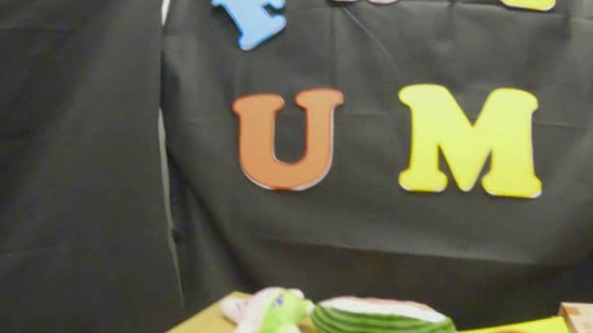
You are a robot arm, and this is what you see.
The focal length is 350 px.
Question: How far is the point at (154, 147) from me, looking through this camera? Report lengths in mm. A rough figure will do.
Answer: 1024

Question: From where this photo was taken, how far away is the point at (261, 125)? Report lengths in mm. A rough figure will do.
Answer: 982

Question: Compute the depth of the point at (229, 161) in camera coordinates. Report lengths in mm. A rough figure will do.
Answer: 1011

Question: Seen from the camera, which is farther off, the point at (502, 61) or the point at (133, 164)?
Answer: point at (133, 164)

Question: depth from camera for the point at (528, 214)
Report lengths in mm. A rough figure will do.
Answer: 692

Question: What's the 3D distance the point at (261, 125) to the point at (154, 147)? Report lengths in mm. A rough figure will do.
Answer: 345

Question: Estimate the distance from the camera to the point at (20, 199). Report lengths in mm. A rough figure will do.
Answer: 720

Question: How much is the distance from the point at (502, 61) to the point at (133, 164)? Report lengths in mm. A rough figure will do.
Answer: 1066

